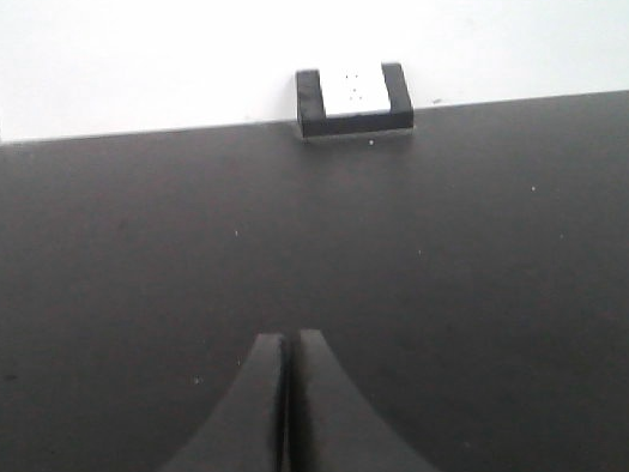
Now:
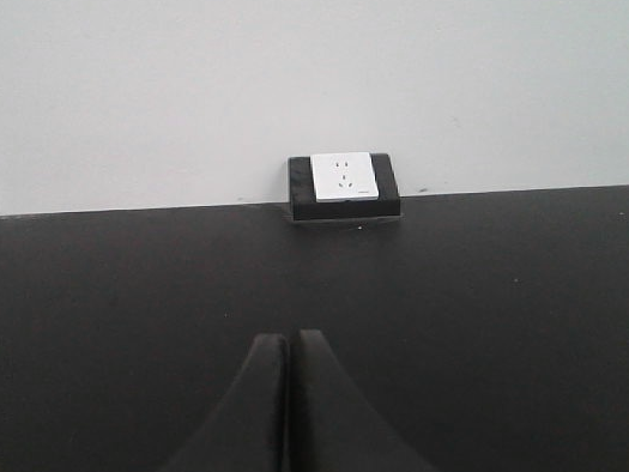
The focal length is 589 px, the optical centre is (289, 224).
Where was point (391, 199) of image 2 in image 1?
[403, 112]
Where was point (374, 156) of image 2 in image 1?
[385, 65]
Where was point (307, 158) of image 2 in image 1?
[315, 71]
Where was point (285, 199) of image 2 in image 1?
[294, 115]
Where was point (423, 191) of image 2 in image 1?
[437, 101]
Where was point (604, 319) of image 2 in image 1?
[624, 226]
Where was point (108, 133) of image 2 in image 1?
[106, 52]
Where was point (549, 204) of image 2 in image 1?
[568, 110]
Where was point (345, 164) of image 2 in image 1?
[355, 76]
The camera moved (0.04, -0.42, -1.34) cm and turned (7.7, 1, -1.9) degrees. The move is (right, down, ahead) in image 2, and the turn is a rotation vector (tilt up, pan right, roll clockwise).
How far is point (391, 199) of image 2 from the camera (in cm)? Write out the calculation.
Same point in image 1: (403, 112)
Lens distortion: small
Corrected for the turn = (403, 112) rotated by (-7.7, -1, 1.9) degrees = (393, 196)
Parallax in y = 196 - 199 = -3 px, too small to triangulate
Depth ≈ 79.6 cm
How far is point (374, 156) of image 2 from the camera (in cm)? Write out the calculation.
Same point in image 1: (385, 65)
Lens distortion: small
Corrected for the turn = (385, 65) rotated by (-7.7, -1, 1.9) degrees = (376, 151)
Parallax in y = 151 - 156 = -5 px, too small to triangulate
Depth ≈ 85.1 cm
